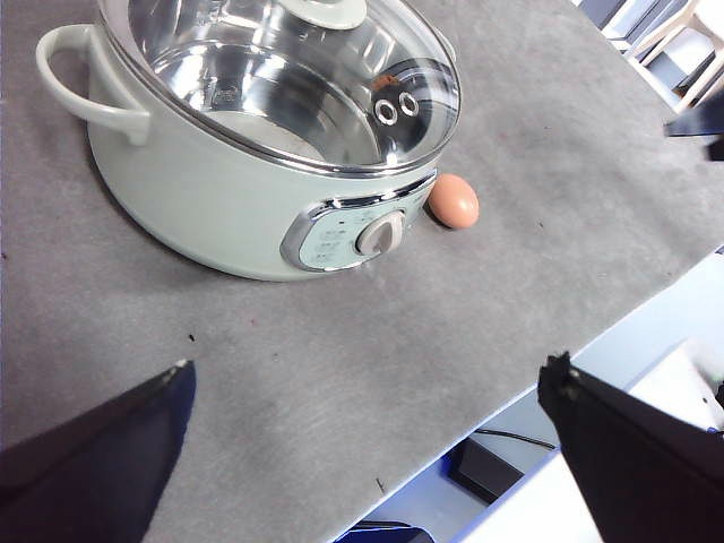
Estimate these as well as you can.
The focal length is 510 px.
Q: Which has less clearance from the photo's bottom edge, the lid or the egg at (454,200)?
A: the egg
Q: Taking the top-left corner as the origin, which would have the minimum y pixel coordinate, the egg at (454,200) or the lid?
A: the lid
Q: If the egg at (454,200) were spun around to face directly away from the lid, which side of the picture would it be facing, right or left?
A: right
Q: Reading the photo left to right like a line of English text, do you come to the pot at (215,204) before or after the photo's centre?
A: before
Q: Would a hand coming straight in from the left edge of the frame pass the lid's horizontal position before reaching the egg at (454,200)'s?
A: yes
